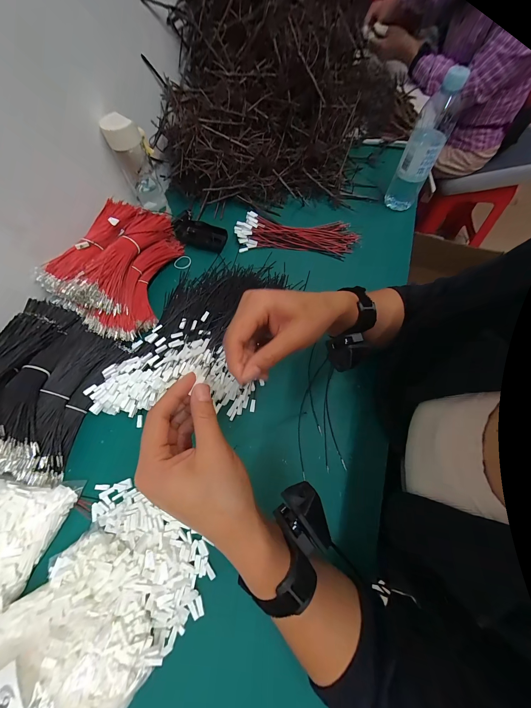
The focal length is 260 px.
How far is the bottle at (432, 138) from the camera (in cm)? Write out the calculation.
Edges: (465, 66), (390, 209)
Actual size ≈ 32.0 cm
Size in pixels = √((465 - 390)² + (209 - 66)²) = 161 px
Distance = focal length · actual size / size in pixels = 260 · 32.0 / 161 = 51.7 cm
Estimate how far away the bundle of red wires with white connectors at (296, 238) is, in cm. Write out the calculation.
Edges: (233, 231), (359, 238)
Actual size ≈ 27.1 cm
Size in pixels = √((359 - 233)² + (238 - 231)²) = 126 px
Distance = focal length · actual size / size in pixels = 260 · 27.1 / 126 = 55.9 cm
